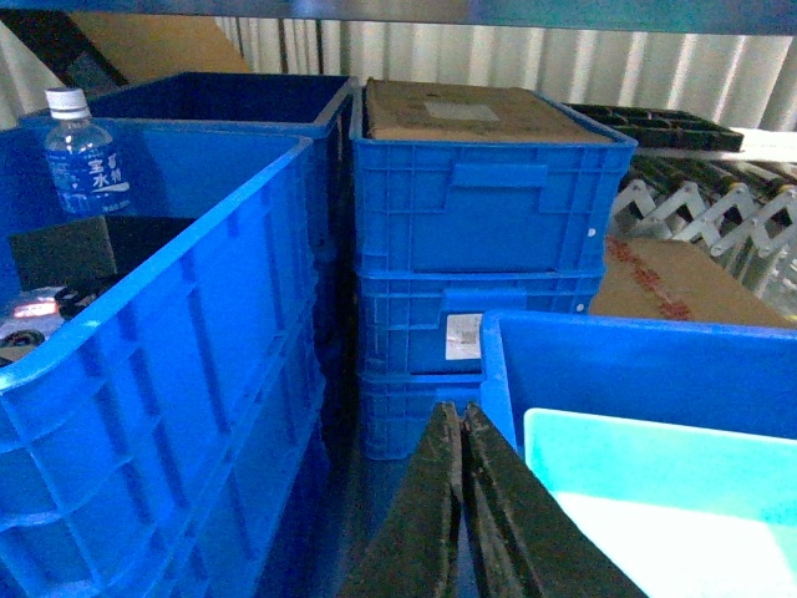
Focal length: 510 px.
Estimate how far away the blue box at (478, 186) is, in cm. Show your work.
Real size: about 29.9 cm
Endpoints: (356, 182), (616, 192)
Size in pixels = sqrt((616 - 356)^2 + (192 - 182)^2) = 260 px
Distance = focal length * real size / size in pixels = 510 * 29.9 / 260 = 58.6 cm
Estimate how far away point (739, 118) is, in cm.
149.7
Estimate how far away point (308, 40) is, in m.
1.349
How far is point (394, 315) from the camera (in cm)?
62.6
